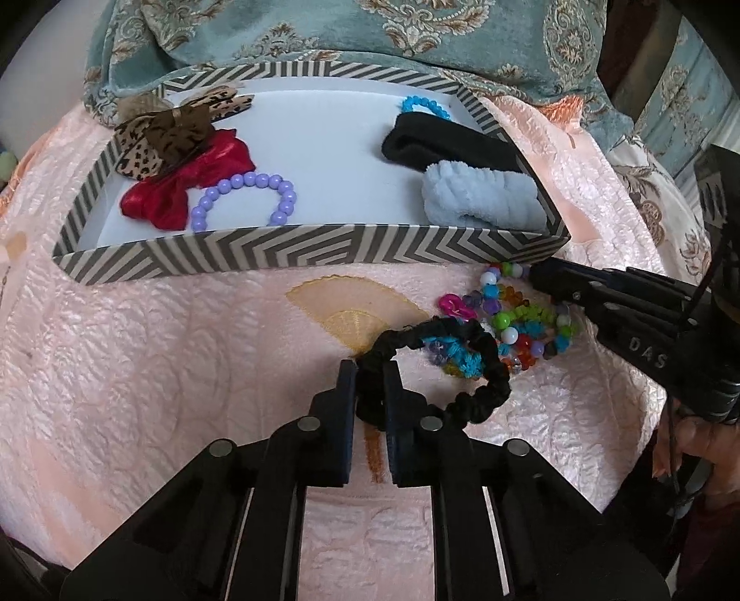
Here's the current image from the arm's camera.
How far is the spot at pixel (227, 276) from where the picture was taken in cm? It's 14.0 centimetres away.
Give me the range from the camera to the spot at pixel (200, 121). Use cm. Maybe 16.1 centimetres.
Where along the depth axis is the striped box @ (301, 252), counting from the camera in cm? It's roughly 13.4 centimetres from the lens.
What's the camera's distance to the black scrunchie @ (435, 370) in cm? I'd estimate 13.6 centimetres.
